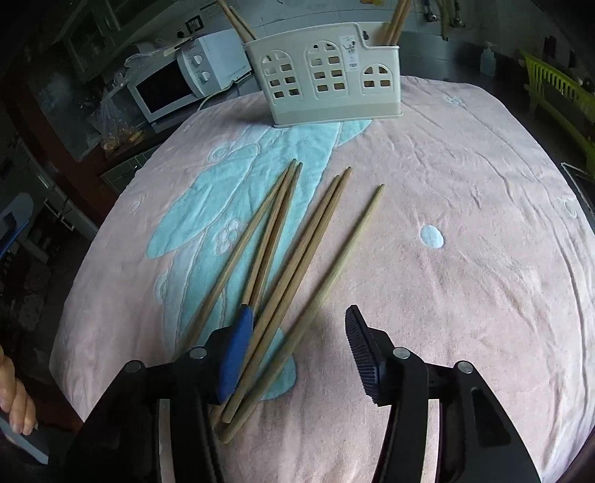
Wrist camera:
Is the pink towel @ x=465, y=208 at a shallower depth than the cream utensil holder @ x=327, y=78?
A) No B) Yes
B) Yes
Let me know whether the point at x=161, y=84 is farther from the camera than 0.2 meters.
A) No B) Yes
B) Yes
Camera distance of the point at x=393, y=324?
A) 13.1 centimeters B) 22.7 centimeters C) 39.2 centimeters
A) 13.1 centimeters
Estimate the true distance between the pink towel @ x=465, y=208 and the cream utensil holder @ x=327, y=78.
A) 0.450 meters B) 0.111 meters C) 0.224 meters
C) 0.224 meters
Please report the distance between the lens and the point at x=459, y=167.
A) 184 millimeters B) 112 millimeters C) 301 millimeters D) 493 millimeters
A) 184 millimeters
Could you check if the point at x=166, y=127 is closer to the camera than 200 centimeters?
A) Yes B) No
A) Yes
